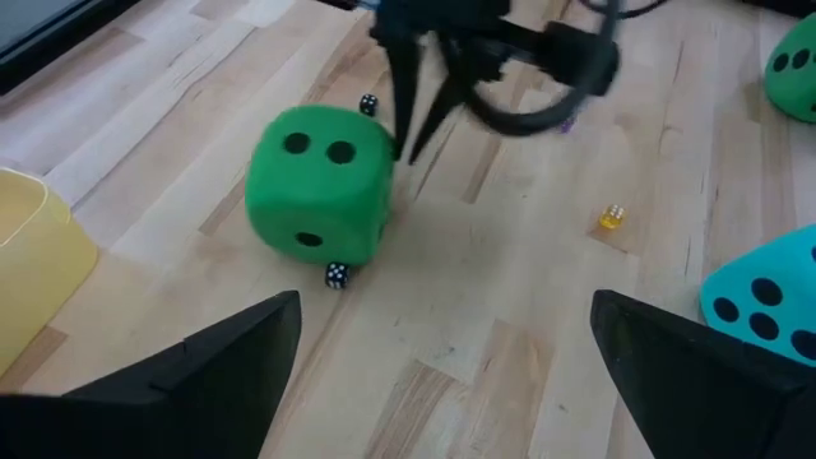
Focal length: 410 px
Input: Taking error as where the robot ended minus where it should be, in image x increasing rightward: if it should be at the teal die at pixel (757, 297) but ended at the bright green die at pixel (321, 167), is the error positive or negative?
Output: Negative
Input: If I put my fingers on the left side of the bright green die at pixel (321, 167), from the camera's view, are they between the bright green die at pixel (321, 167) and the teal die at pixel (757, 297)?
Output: No
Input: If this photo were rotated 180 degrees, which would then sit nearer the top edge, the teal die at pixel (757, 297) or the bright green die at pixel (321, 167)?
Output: The teal die
